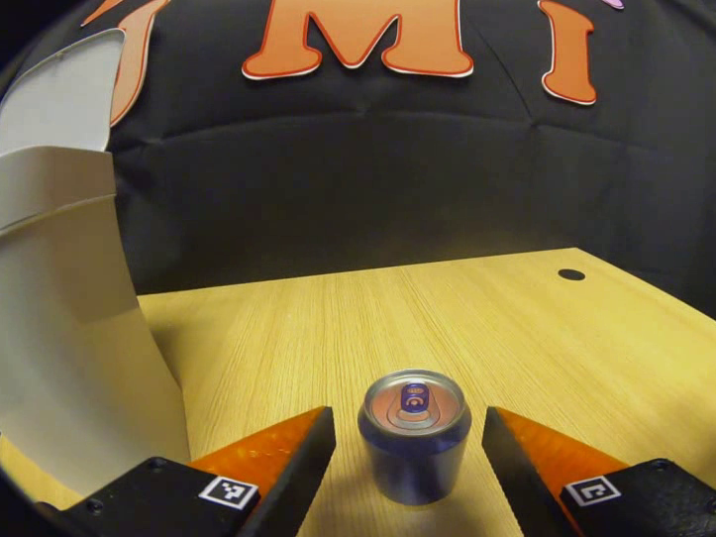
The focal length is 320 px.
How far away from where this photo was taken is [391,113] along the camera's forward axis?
0.464m

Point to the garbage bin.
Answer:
(48, 314)

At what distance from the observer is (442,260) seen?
628mm

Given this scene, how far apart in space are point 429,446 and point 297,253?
0.498 m

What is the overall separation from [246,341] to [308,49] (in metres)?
0.517

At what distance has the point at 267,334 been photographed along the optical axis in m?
0.434

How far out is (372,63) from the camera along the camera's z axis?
1.364ft

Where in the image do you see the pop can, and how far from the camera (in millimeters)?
(414, 433), 130 millimeters

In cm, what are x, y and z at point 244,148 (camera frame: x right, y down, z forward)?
(-19.4, -22.4, 46.9)

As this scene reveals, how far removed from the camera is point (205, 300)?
54.4 centimetres

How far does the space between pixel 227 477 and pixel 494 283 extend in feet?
1.730

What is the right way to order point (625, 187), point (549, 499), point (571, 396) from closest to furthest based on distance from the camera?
point (549, 499)
point (571, 396)
point (625, 187)

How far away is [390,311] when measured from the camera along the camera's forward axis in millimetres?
470

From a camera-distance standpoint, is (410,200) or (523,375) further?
(410,200)

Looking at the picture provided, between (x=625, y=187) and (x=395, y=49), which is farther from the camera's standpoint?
(x=625, y=187)

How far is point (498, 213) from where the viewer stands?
0.587 meters

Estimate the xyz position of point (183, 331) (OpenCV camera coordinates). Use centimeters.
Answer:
(-28.6, 11.0, 45.0)

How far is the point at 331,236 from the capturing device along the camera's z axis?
0.574 m

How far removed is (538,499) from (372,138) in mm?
540

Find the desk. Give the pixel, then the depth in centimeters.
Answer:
[562, 335], 35.4 centimeters
